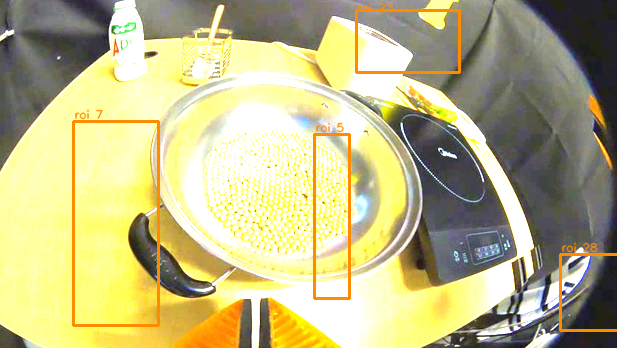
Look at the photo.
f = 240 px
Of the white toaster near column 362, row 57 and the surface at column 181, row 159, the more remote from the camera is the white toaster near column 362, row 57.
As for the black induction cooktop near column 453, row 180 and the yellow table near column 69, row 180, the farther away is the black induction cooktop.
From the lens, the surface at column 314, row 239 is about 23.0 cm away.
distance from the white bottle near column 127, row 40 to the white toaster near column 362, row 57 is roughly 42.9 cm
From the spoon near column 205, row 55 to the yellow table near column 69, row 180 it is 31.1 cm.
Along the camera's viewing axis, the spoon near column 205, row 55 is 33.8 cm out.
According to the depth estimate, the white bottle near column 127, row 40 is 27.1 cm from the camera.
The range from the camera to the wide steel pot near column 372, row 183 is 28.6 cm.
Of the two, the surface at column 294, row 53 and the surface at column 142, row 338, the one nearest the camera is the surface at column 142, row 338.
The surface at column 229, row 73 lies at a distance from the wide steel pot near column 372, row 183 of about 37.0 cm.
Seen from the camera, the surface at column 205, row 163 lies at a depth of 24.1 cm.
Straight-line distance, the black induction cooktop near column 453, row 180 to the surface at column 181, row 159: 38.7 cm.
